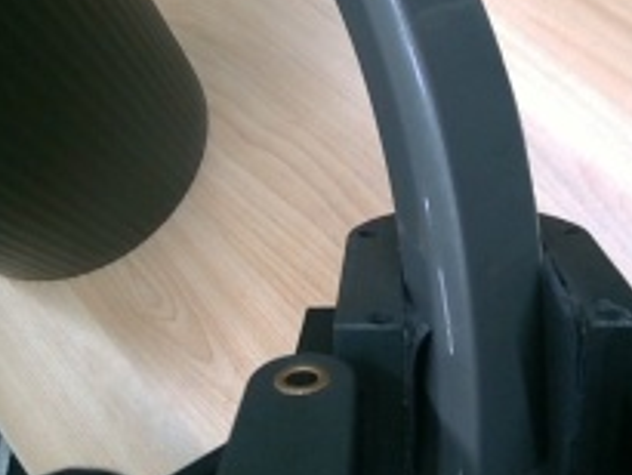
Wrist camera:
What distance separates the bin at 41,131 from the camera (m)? Its depth is about 0.329 m.
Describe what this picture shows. A curved, glossy grey part sits between black gripper pieces above a light wood-grain surface, with a dark ribbed round object nearby.
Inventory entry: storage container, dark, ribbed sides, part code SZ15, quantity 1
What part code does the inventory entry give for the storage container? Part code SZ15
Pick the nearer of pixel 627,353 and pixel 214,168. Pretty sure it's pixel 627,353.
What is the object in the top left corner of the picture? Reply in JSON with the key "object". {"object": "dark ribbed round container"}
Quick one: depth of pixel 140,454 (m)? It's about 0.396 m away.
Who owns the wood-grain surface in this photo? The photo doesn't show who owns it, so I can't tell.
